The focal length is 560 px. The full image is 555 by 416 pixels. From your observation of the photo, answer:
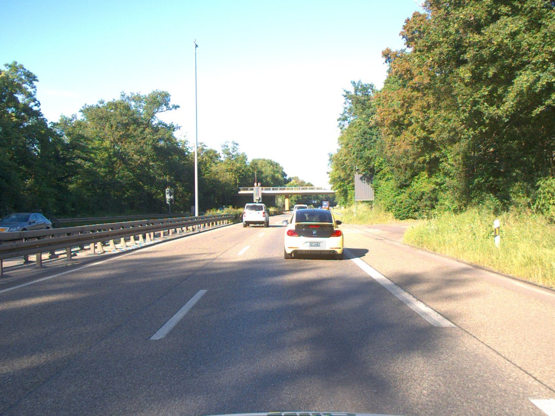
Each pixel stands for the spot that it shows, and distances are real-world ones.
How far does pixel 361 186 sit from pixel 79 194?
3130cm

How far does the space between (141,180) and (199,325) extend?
234 ft

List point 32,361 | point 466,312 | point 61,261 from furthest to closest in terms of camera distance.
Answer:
point 61,261
point 466,312
point 32,361

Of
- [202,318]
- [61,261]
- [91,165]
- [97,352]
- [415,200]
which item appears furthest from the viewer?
[91,165]

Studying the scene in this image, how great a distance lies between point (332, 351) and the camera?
6066 mm

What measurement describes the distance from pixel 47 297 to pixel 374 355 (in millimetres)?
6196

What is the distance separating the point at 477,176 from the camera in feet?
87.3

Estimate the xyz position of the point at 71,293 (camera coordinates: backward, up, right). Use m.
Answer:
(-10.13, -1.47, -3.71)

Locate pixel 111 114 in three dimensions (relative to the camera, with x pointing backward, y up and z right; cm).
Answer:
(-7770, 1240, -2302)

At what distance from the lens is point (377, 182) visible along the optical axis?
182 feet

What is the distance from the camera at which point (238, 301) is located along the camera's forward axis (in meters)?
9.37

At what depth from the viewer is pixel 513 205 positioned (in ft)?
69.5

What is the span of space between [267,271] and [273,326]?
246 inches

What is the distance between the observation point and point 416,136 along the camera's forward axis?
2895 centimetres

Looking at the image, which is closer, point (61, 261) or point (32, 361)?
point (32, 361)

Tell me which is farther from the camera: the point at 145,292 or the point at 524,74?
the point at 524,74

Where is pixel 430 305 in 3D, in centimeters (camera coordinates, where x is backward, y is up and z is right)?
(-917, -153, 252)

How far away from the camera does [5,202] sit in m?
44.5

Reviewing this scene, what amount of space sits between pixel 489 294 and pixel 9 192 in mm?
41607

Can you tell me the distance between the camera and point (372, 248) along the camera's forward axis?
2197cm

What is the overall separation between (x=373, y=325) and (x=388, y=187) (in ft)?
140

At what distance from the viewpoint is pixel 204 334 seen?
6.92 m
